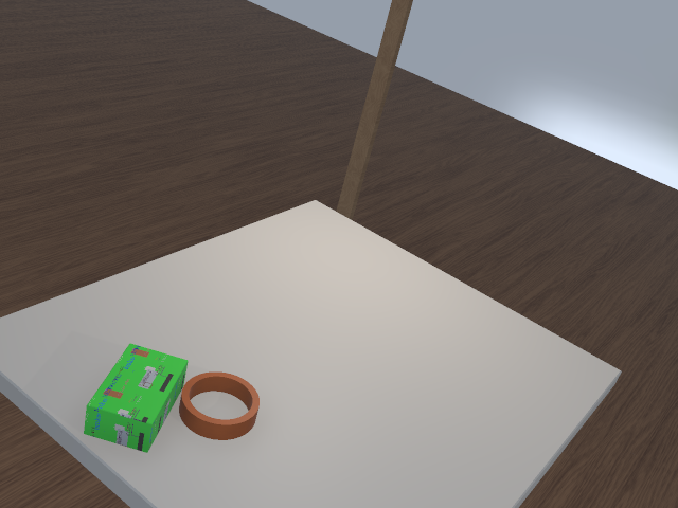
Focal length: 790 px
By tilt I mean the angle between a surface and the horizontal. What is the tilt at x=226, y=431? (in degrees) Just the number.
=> 90
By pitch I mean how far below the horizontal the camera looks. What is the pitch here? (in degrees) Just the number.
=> 29
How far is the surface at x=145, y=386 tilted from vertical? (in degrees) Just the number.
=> 90
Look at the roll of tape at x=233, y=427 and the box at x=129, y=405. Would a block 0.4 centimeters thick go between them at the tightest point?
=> yes
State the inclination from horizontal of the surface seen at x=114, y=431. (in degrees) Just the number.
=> 90
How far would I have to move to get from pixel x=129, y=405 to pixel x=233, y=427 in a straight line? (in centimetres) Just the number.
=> 12.1
